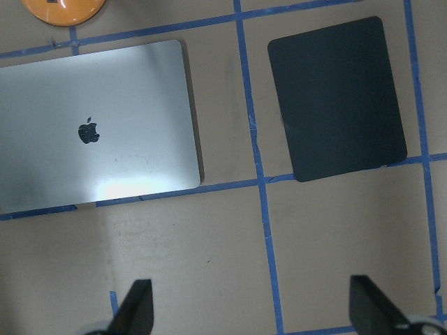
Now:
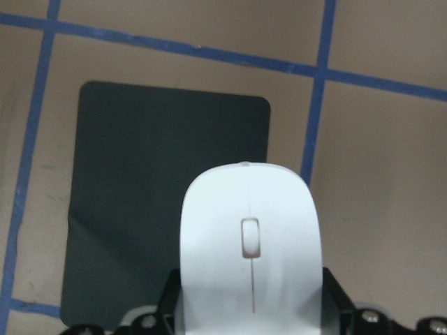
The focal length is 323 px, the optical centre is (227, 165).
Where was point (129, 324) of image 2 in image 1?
on the gripper
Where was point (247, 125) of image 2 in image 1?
[363, 33]
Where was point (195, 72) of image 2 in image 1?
[323, 12]
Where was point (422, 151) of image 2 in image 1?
out of view
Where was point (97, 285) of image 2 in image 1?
[306, 149]
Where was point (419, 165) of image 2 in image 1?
out of view
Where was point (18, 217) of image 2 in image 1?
[250, 126]
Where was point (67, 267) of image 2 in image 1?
[286, 145]
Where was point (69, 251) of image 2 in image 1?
[285, 136]
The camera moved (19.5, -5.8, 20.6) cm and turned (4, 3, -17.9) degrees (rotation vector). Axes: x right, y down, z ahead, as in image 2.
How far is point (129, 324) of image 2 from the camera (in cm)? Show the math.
Match in image 1: it moves with the camera, so can't triangulate
Depth by eye ≈ 10.7 cm
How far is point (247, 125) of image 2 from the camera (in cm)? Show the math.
Match in image 1: (363, 33)
Lens distortion: small
With the camera's turn undone = (363, 33) rotated by (-4, -3, 17.9) degrees = (370, 104)
Parallax in x = 370 − 247 = 123 px
Pixels from centre = 370 − 227 = 143 px
Depth = (focal length × move right − pixels from centre × move ahead) / parallax = (323 × 19.5 − 143 × 20.6) / 123 = (6298.5 − 2945.8) / 123 = 3352.7 / 123 = 27.3 cm
